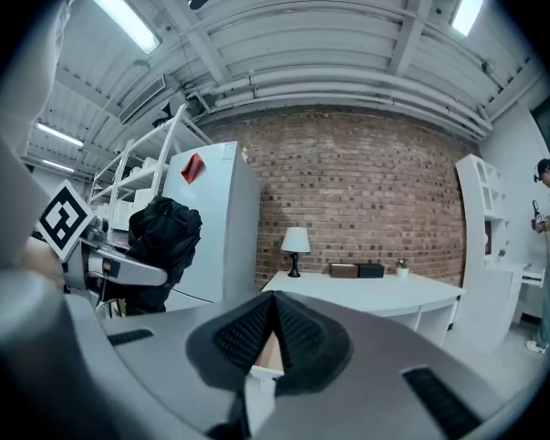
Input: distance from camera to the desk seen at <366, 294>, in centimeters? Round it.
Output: ~60 cm.
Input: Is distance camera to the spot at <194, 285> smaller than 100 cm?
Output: Yep.
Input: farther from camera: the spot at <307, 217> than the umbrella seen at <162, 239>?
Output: Yep.
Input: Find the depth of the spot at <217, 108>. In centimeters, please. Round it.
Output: ~132 cm.
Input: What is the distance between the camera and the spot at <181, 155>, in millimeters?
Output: ~728 mm.
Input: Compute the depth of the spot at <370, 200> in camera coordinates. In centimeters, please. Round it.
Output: ~104 cm.
